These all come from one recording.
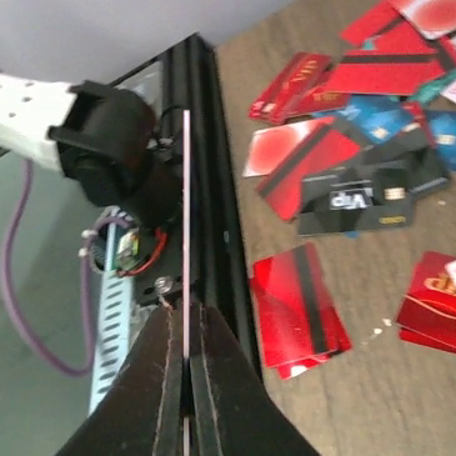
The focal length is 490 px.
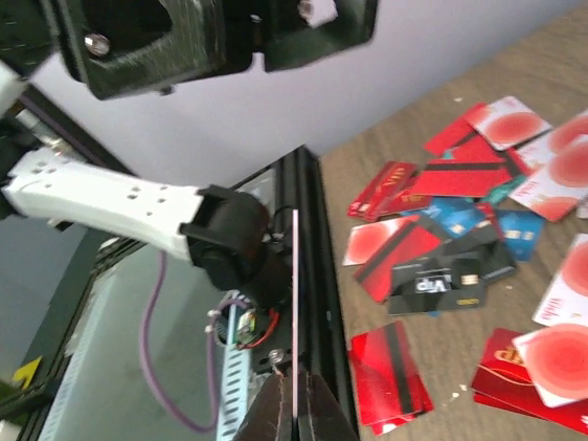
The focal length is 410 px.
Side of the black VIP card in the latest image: right.
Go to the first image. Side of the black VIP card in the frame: right.
